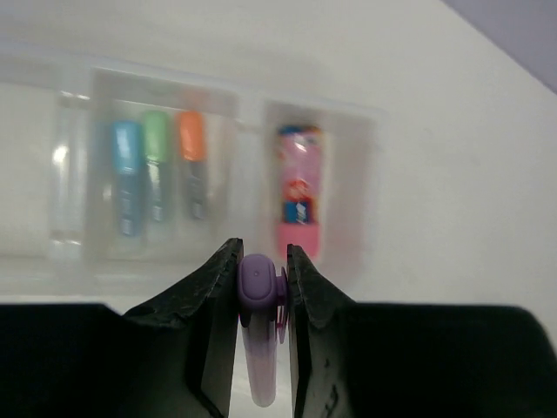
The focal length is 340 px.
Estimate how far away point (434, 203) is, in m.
0.40
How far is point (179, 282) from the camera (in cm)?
9.7
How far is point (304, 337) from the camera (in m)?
0.06
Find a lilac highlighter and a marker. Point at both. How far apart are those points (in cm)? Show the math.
Lilac highlighter: pixel (262, 289), depth ≈ 12.0 cm
Marker: pixel (126, 147), depth ≈ 28.4 cm
Difference in the image plane ≈ 14.6 cm
Depth difference = 28.4 − 12.0 = 16.4 cm
Straight-line distance = √(difference in the image plane² + depth difference²) = √(14.6² + 16.4²) = 22.0 cm
